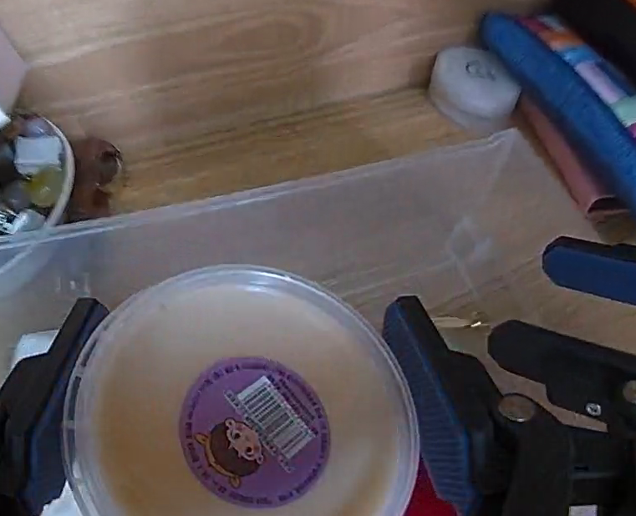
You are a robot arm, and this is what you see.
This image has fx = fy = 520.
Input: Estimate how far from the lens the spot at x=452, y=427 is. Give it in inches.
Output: The depth is 3.2 inches.
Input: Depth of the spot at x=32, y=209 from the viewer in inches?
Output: Its depth is about 7.4 inches.
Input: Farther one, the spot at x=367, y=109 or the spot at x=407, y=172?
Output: It's the spot at x=367, y=109.
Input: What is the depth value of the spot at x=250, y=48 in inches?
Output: Looks like 10.6 inches.
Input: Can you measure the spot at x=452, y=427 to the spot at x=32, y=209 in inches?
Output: That's roughly 7.2 inches.
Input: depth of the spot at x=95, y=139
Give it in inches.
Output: It's roughly 10.4 inches from the lens.
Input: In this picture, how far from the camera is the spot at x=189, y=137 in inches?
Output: 11.7 inches from the camera.
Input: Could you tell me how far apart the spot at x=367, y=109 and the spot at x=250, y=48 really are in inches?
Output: They're about 3.8 inches apart.
